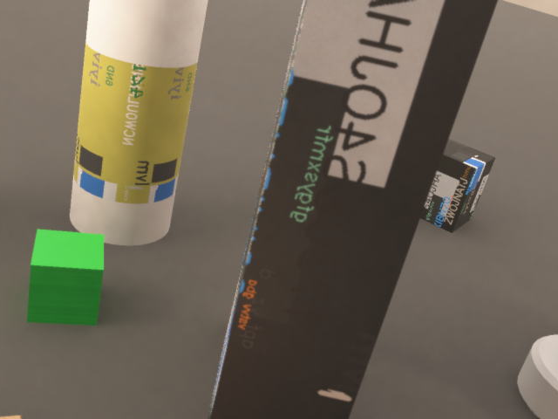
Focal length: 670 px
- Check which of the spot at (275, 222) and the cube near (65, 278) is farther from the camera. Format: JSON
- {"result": "cube near (65, 278)"}
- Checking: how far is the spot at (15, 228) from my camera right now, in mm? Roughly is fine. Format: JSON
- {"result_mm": 544}
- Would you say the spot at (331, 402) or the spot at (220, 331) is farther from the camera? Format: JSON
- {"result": "spot at (220, 331)"}
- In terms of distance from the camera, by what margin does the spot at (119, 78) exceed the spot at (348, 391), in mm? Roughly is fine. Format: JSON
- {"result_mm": 224}
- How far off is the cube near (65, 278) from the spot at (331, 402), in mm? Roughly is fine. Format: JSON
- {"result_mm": 231}
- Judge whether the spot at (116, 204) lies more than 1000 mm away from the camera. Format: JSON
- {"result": false}
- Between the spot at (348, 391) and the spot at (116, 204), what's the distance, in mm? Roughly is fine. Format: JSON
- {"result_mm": 322}
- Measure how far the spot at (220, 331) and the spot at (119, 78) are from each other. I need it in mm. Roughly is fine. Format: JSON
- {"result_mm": 200}
